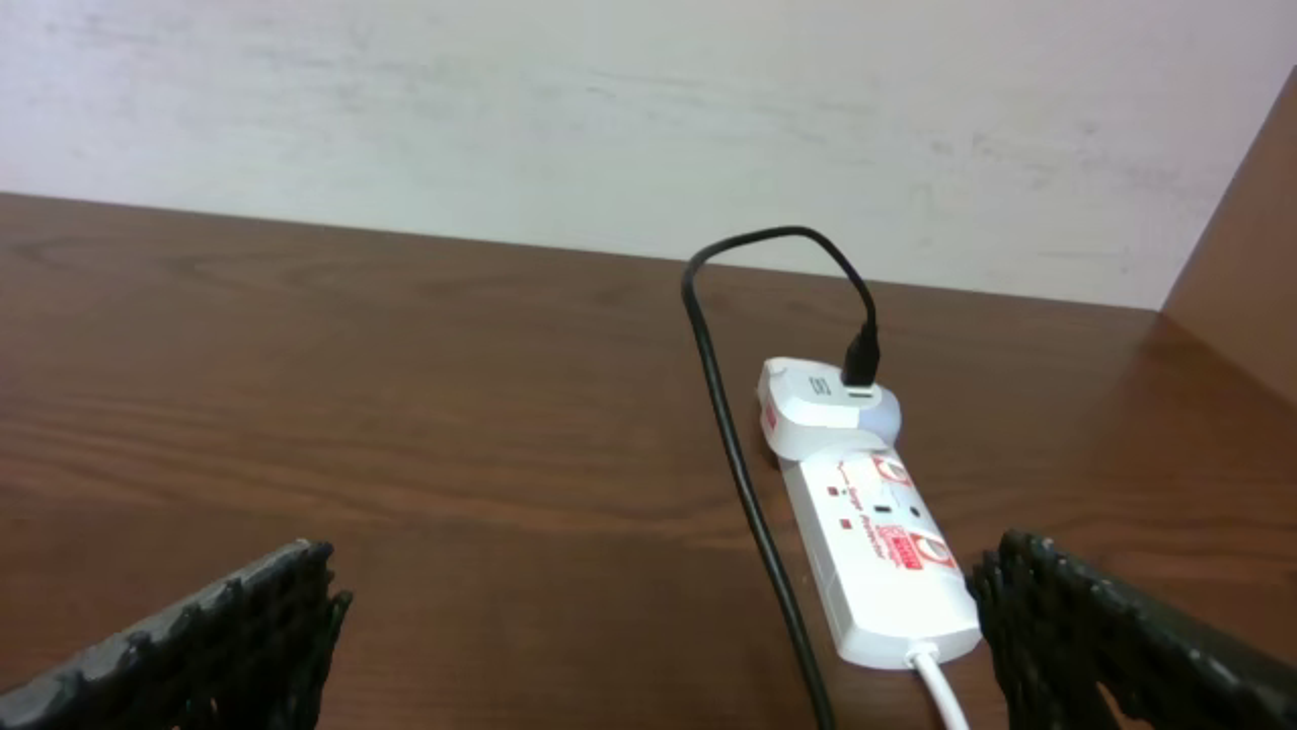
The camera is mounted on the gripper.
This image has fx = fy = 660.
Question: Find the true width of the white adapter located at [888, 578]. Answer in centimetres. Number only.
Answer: 6

